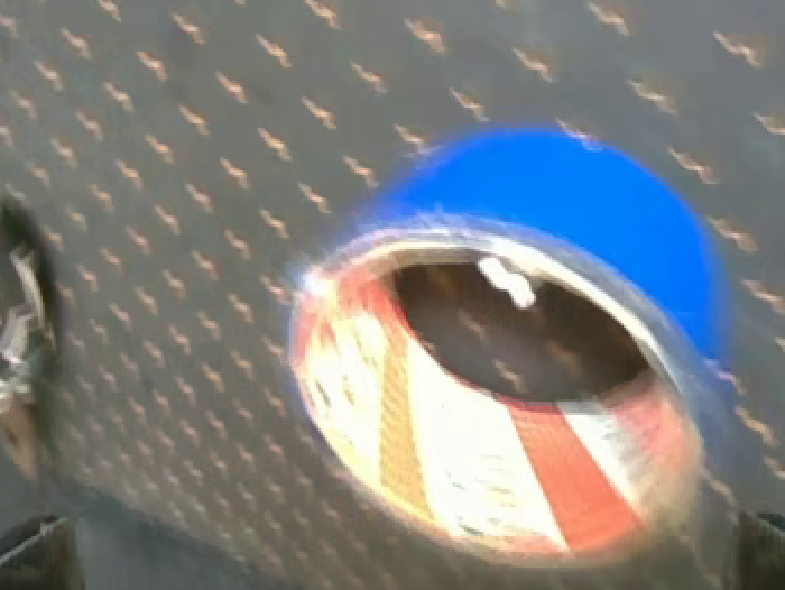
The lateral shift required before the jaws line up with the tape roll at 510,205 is 0.7 inches right.
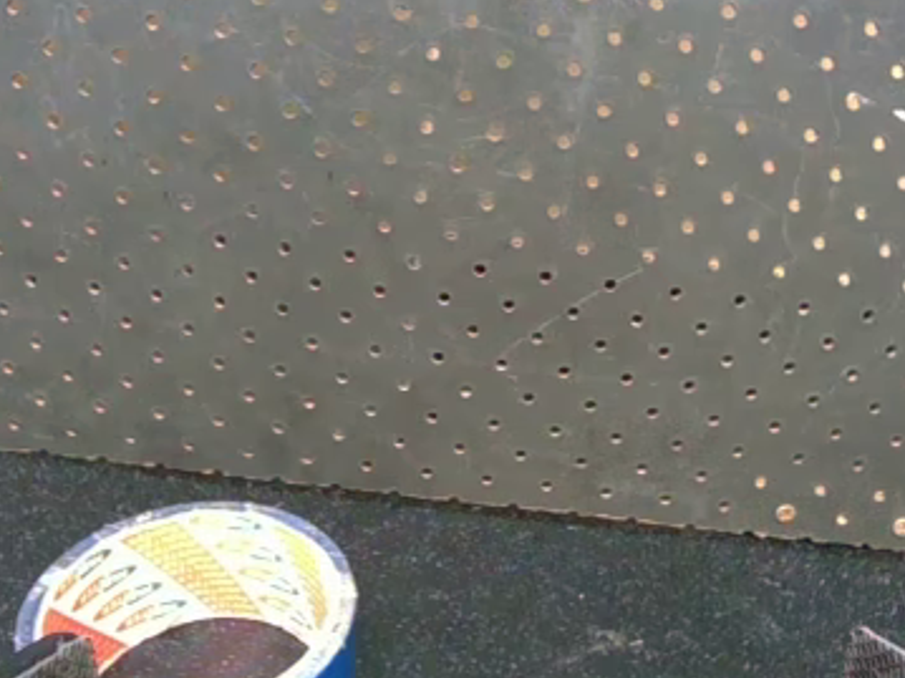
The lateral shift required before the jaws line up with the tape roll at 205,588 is 3.7 inches left.
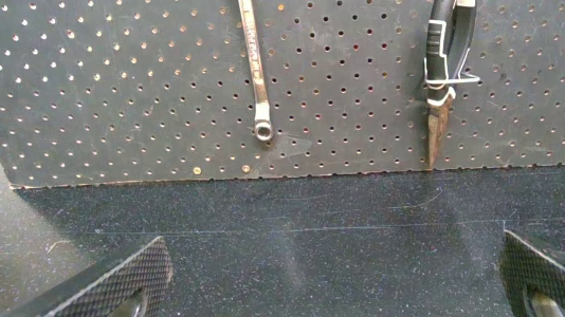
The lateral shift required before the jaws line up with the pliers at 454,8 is 3.6 inches right.
